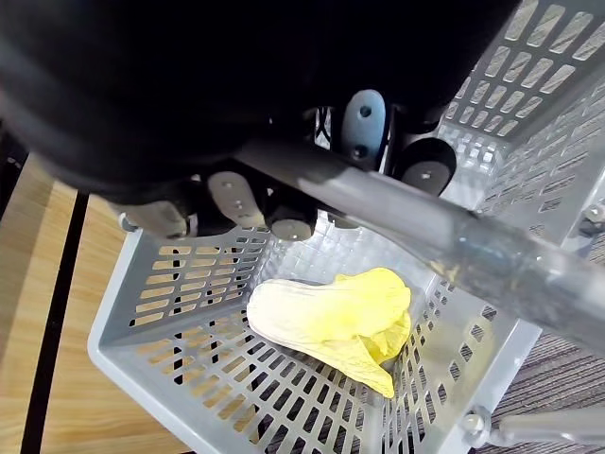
Is the separation between the basket handle at pixel [492, 269] and the camera under 8 centimetres? Reply YES or NO. -> YES
how far between the spot at [534, 433] and the spot at [514, 38]
Report lengths in centimeters. A rough figure will do. -> Approx. 24 centimetres
